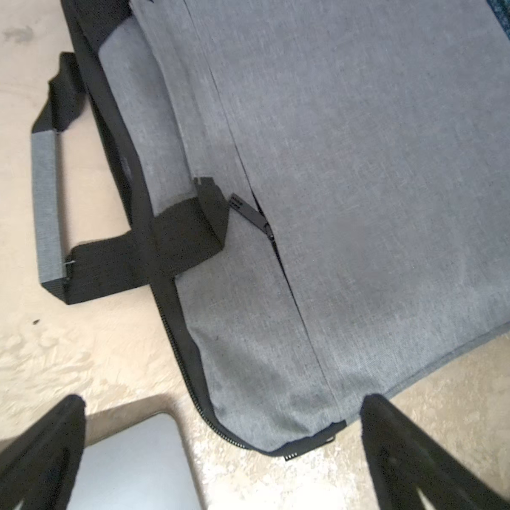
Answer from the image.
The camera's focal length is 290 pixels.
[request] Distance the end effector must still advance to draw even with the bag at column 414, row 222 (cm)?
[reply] 11.6 cm
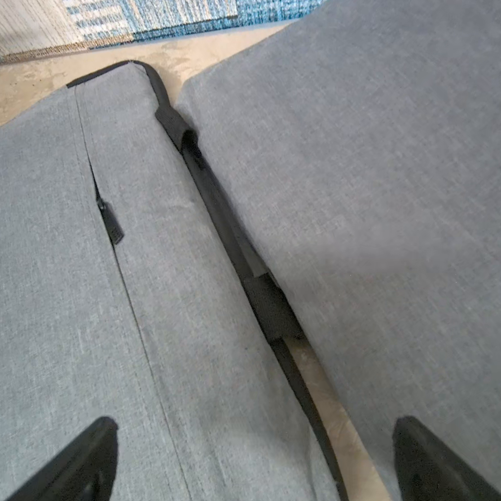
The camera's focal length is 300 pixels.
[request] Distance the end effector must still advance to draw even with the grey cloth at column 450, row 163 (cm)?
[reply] 11.8 cm
